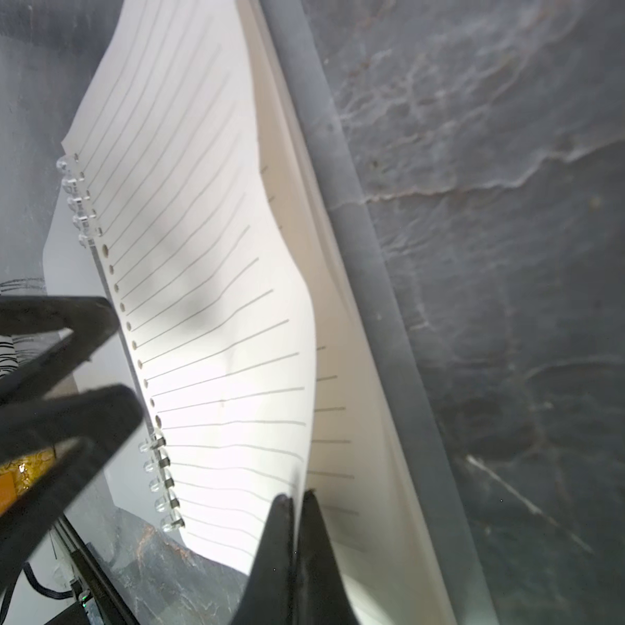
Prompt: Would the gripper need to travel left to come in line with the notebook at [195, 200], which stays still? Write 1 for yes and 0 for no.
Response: 1

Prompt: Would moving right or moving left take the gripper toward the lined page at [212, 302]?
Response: Left.

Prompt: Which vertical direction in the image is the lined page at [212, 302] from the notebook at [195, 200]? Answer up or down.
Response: Down.

